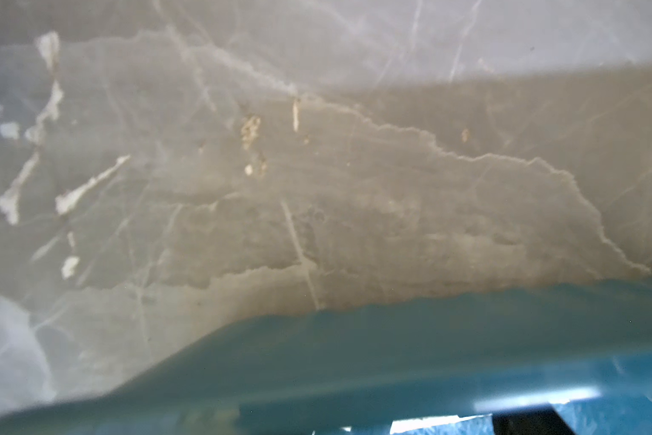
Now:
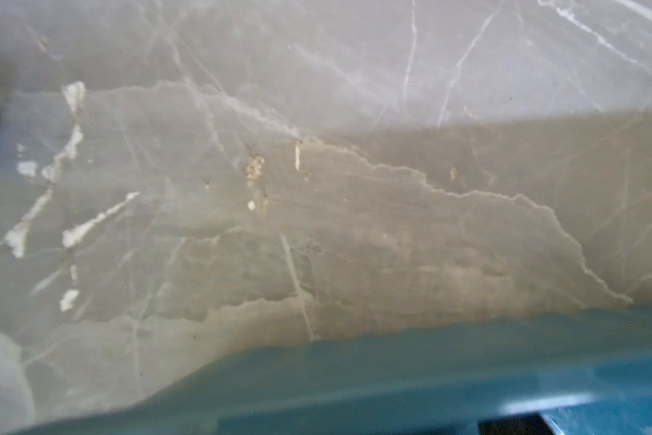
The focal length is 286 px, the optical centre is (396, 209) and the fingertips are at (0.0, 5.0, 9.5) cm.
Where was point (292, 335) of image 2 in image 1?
[297, 302]
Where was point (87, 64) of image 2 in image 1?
[58, 11]
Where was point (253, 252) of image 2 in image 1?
[252, 220]
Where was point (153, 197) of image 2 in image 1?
[145, 161]
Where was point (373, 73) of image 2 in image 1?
[378, 19]
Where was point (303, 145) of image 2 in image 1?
[301, 104]
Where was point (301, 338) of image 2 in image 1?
[306, 305]
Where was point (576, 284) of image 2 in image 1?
[592, 254]
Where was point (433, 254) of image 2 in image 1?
[442, 221]
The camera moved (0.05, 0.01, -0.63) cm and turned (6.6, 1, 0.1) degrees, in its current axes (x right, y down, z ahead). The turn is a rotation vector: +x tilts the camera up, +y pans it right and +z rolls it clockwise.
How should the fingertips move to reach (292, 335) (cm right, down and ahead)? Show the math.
Same point in image 1: (297, 302)
Lens distortion: small
Corrected for the turn = (297, 302) rotated by (-6.6, -1, -0.1) degrees = (287, 341)
Disparity in y = 341 − 335 = 6 px, too small to triangulate
Depth by eye ≈ 9.8 cm
Right of the camera ≈ -3.6 cm
Down from the camera ≈ 4.1 cm
Offset = (right, down, depth) − fingertips = (-3.6, 4.1, 9.8) − (0.0, 5.0, 9.5) = (-3.6, -0.9, 0.3) cm
Between the fingers? maybe
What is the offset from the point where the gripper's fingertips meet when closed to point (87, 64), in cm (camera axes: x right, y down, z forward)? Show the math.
Same point in image 1: (58, 11)
Lens distortion: small, but non-square pixels can throw off triangulation
Depth by eye ≈ 10.2 cm
Right of the camera ≈ -11.1 cm
Down from the camera ≈ -4.9 cm
Offset = (right, down, depth) − fingertips = (-11.1, -4.9, 10.2) − (0.0, 5.0, 9.5) = (-11.1, -9.9, 0.7) cm
Between the fingers? no
